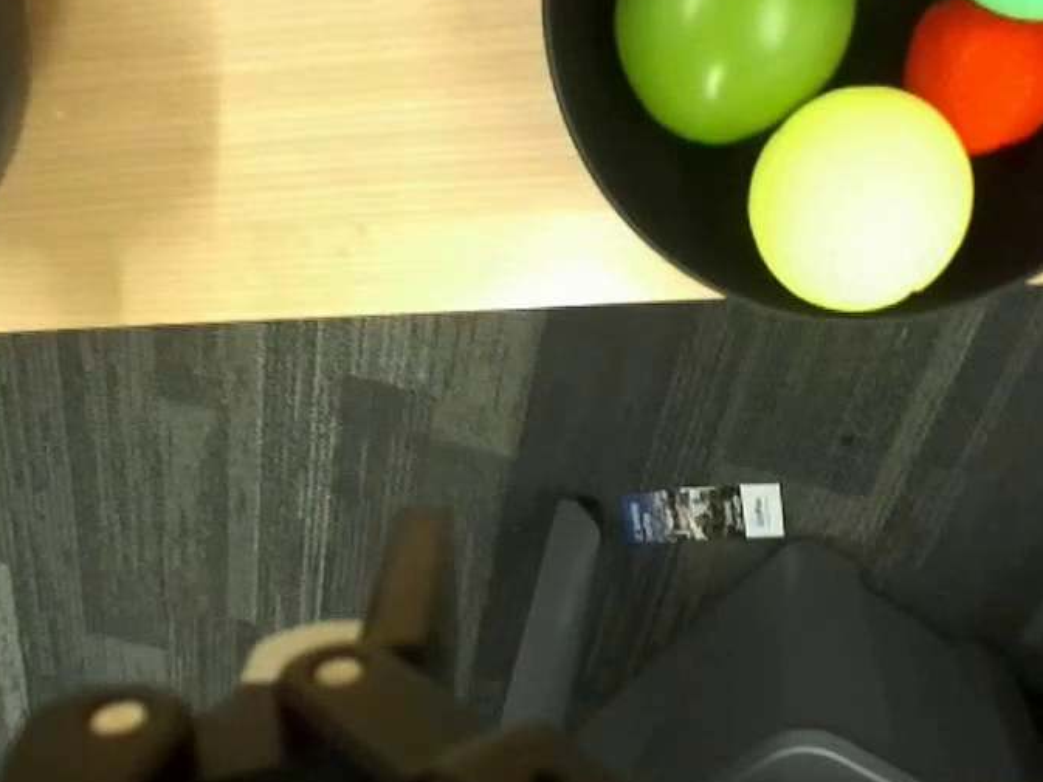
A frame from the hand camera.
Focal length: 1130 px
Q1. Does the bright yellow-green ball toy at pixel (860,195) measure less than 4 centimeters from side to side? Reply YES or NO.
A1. NO.

